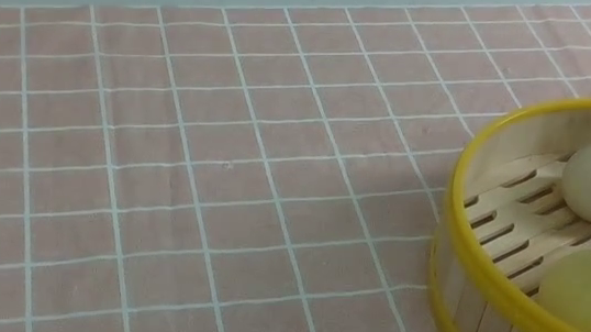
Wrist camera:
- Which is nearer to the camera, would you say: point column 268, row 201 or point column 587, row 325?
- point column 587, row 325
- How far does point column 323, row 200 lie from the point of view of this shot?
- 59.6 cm
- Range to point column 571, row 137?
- 61.0 cm
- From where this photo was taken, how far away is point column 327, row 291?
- 53.6 cm
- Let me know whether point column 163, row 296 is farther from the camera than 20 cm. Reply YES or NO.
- YES
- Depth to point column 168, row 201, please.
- 57.7 cm
